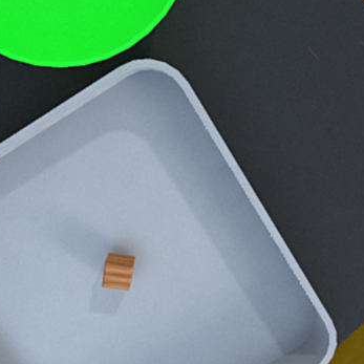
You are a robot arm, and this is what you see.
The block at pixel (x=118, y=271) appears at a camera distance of 0.391 m.
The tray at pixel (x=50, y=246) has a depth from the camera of 0.411 m.
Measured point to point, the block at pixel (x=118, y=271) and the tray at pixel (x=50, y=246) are 0.065 m apart.
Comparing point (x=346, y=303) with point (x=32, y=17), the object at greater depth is point (x=346, y=303).
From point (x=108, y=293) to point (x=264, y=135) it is 0.185 m.
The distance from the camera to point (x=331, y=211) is 0.412 m.
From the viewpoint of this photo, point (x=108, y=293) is 0.420 m away.
